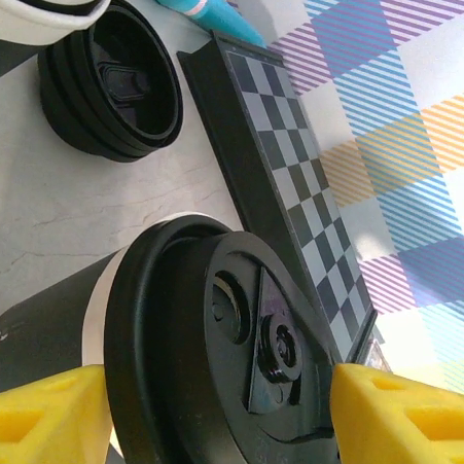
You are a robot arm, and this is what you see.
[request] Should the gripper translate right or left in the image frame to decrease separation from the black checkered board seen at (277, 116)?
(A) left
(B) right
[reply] (B) right
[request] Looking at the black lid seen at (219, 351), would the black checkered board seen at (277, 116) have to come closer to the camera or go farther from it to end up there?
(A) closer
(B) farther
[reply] (A) closer
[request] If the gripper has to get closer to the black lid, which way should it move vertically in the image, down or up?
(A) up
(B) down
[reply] (A) up
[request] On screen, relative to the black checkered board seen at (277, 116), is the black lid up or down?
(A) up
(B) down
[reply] (B) down
